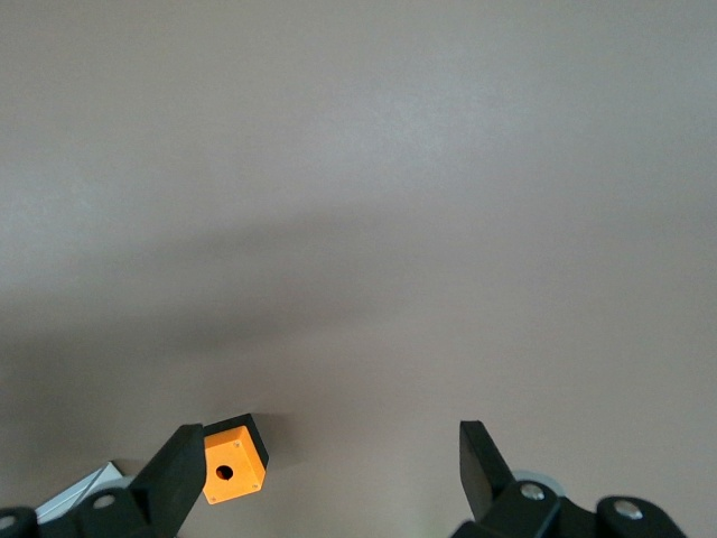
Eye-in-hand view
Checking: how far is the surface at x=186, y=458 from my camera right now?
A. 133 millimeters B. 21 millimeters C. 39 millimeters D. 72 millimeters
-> A
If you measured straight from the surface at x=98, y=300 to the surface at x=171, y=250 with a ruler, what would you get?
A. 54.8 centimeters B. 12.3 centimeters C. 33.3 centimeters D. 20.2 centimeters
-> B
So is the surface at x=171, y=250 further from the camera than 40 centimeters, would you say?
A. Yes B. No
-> A
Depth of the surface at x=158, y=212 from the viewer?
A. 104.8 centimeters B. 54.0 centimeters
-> B
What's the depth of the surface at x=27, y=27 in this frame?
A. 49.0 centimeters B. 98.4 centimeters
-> A
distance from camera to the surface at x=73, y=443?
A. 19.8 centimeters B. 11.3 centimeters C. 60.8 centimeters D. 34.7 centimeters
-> C
